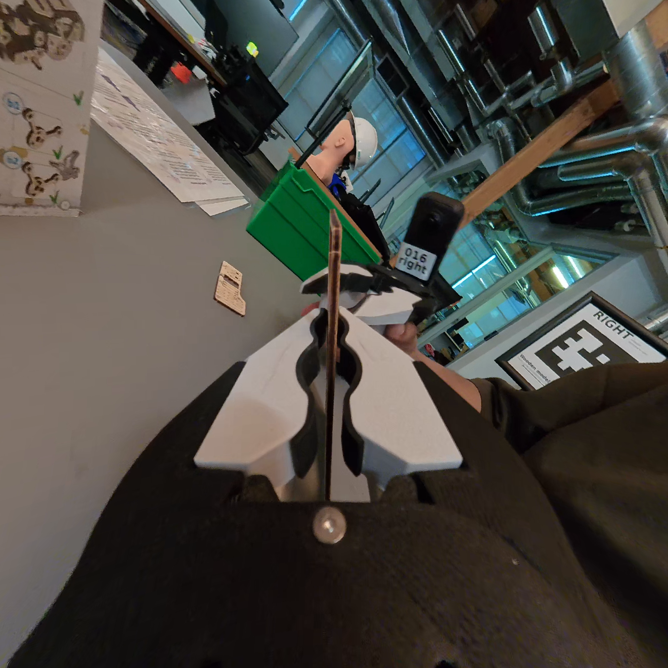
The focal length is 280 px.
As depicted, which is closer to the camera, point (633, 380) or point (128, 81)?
point (633, 380)

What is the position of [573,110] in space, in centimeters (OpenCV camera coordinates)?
(191.5, -179.0, 224.4)

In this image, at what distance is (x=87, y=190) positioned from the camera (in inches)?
7.49

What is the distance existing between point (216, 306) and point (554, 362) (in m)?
0.902

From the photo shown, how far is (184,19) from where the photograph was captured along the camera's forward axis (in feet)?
14.323

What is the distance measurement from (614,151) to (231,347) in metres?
3.072

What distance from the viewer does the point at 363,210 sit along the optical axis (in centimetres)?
152.3

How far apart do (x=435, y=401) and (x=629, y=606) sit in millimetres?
271

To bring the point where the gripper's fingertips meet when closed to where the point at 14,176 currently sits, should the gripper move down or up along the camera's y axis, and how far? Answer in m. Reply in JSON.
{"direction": "up", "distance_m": 0.059}

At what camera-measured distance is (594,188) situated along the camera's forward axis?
272.8 centimetres

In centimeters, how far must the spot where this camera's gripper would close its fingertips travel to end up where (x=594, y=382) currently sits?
39.7

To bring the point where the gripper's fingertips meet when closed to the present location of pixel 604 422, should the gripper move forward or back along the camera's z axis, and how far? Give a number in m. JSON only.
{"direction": "forward", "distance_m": 0.155}

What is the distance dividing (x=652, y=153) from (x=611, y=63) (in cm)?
66.9

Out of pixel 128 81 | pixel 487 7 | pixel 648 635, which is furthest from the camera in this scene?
pixel 487 7

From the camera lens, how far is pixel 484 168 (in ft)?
12.002

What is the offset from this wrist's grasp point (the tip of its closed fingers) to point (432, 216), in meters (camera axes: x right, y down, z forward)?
(0.093, -0.096, 0.110)

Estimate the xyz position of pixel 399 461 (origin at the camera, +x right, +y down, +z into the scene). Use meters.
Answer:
(0.015, 0.030, 0.065)

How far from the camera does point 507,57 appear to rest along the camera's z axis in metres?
3.254

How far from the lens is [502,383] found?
43.8 centimetres

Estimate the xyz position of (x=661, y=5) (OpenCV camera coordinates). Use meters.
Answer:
(2.276, -2.288, 1.949)

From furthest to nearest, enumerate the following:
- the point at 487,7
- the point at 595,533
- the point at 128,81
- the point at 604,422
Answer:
the point at 487,7
the point at 128,81
the point at 604,422
the point at 595,533

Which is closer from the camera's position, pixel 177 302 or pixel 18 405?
pixel 18 405

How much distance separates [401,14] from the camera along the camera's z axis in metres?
3.799

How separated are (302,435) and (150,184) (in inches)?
11.79

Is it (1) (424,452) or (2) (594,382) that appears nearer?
(1) (424,452)

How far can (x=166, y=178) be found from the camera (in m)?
0.290

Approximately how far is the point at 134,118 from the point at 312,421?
0.432 metres
